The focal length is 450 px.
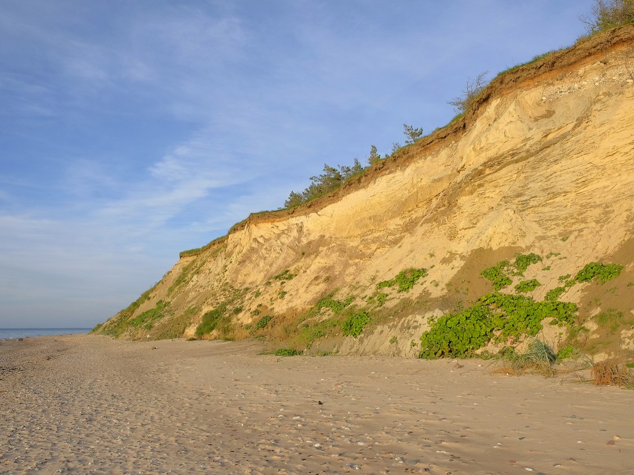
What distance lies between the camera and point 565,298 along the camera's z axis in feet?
36.7

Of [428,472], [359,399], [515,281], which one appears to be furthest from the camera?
[515,281]

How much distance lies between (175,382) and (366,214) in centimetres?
1328

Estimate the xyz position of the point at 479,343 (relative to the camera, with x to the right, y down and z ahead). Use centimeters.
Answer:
(413, 270, 1139)

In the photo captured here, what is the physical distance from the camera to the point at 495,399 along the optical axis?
7109mm

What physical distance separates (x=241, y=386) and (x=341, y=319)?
7.14 m

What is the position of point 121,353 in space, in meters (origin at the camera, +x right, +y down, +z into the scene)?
(-8.75, 5.21, 20.47)

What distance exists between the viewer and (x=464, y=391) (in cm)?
786

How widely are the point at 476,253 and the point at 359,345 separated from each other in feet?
15.9

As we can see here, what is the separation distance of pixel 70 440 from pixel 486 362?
8.46 m

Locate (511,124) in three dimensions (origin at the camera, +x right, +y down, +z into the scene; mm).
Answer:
(6947, -4018, 15995)

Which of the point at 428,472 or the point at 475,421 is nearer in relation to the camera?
the point at 428,472

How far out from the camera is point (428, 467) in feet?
14.6

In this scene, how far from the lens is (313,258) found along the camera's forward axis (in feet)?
76.5

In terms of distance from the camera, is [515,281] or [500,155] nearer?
[515,281]

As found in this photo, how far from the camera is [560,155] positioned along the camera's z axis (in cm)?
1440

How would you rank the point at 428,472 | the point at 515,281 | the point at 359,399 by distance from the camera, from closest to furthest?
the point at 428,472 → the point at 359,399 → the point at 515,281

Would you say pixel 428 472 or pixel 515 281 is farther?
pixel 515 281

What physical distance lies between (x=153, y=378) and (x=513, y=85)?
51.5ft

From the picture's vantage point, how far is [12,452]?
5.83 metres

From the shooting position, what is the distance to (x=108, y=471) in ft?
16.1

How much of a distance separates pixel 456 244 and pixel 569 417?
10481 millimetres

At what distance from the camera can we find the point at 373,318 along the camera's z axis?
15088mm
